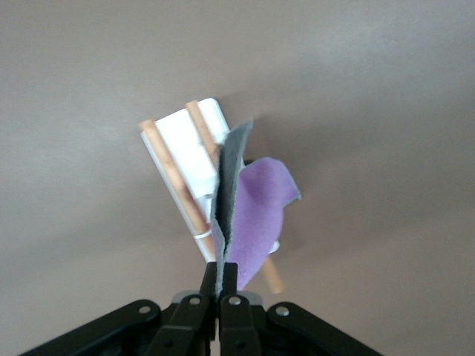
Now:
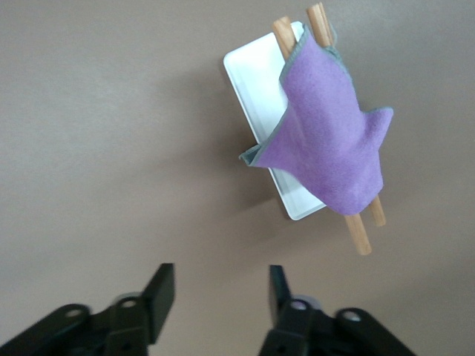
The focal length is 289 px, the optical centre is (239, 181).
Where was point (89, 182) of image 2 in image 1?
[19, 235]
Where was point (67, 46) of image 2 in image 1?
[0, 121]
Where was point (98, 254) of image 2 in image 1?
[27, 299]
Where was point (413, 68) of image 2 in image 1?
[327, 139]
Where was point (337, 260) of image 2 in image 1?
hidden
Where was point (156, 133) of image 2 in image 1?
[80, 194]
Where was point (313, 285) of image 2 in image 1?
hidden
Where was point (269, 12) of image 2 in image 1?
[180, 91]
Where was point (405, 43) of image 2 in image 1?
[317, 117]
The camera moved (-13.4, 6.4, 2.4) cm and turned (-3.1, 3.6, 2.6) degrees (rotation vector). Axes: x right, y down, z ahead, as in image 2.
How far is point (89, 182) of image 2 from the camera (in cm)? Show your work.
In image 1: (19, 235)
Lens distortion: small
With the camera's turn undone = (19, 235) rotated by (3.1, -3.6, -2.6) degrees = (-6, 232)
Parallax in x = -6 - 89 = -95 px
Pixels from centre = -6 - 239 = -245 px
Depth = (focal length * move right - pixels from centre * move ahead) / parallax = (289 * (-13.4) - (-245) * 2.4) / (-95) = (-3872.6 - (-588)) / (-95) = -3284.6 / (-95) = 34.6 cm
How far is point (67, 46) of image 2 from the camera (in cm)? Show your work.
In image 1: (0, 121)
Lens distortion: small
With the camera's turn undone = (0, 121) rotated by (3.1, -3.6, -2.6) degrees = (-39, 113)
Parallax in x = -39 - 67 = -106 px
Pixels from centre = -39 - 239 = -278 px
Depth = (focal length * move right - pixels from centre * move ahead) / parallax = (289 * (-13.4) - (-278) * 2.4) / (-106) = (-3872.6 - (-667.2)) / (-106) = -3205.4 / (-106) = 30.2 cm
